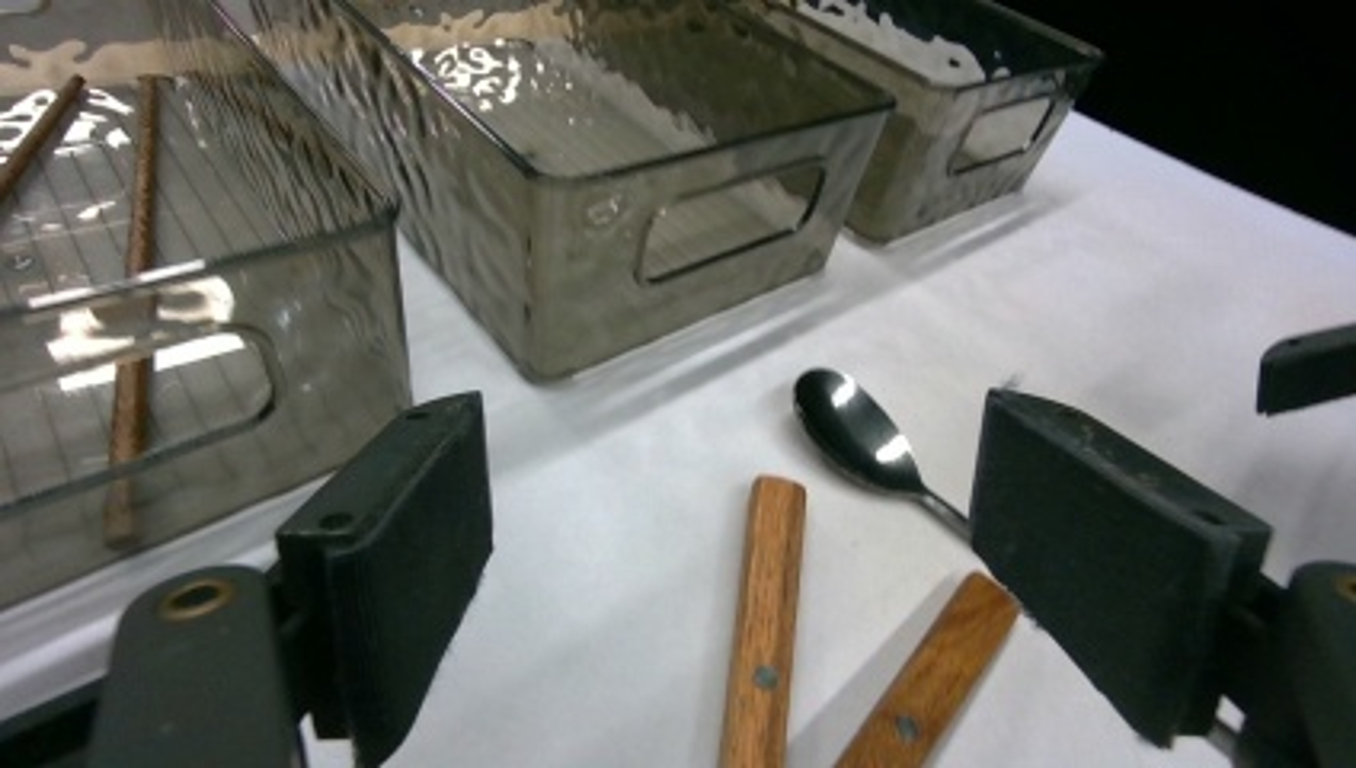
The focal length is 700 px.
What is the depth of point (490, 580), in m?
0.179
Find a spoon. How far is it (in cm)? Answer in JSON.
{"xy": [855, 433], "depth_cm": 22.6}
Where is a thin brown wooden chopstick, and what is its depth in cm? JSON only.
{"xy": [129, 433], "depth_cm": 18.2}
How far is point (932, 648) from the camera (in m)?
0.172
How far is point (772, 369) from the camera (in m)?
0.256
